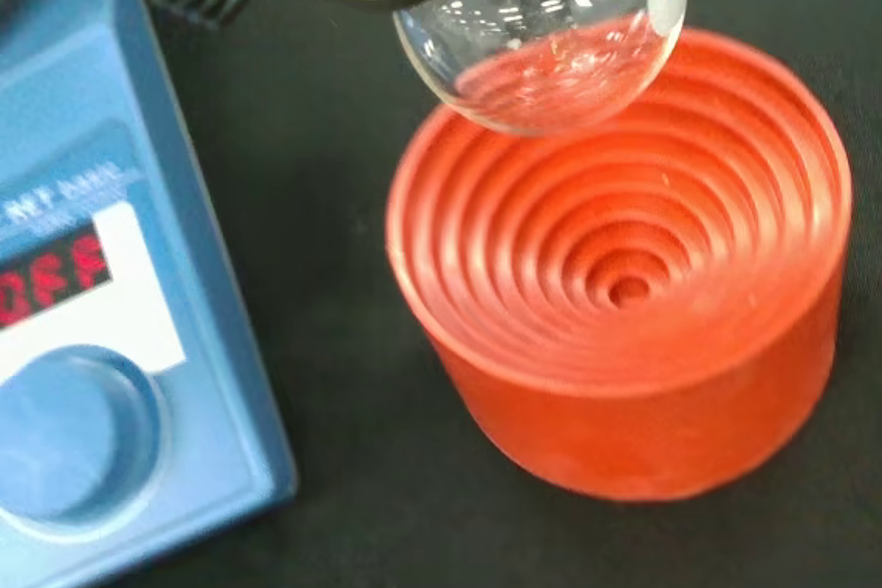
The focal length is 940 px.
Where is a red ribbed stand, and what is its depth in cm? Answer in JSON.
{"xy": [621, 285], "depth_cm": 21.8}
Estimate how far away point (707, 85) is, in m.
0.210
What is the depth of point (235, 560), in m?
0.220
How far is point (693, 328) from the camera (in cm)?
19.0
